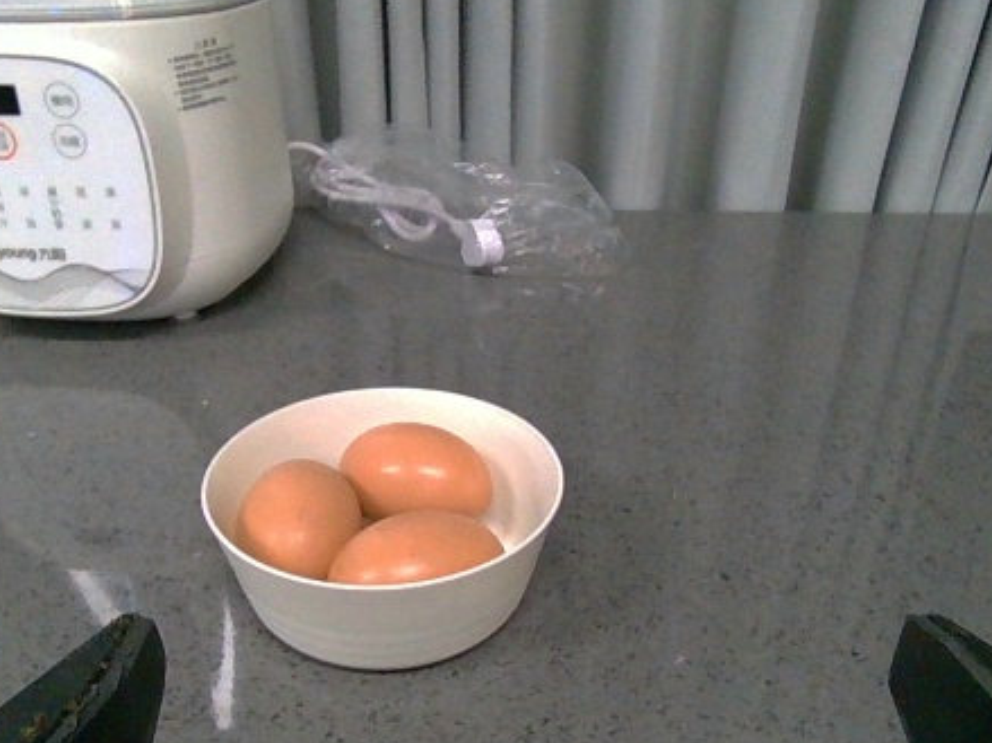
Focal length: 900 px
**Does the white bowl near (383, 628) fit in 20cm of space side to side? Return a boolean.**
True

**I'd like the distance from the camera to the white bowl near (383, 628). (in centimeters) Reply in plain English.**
In this image, the depth of the white bowl near (383, 628) is roughly 26cm.

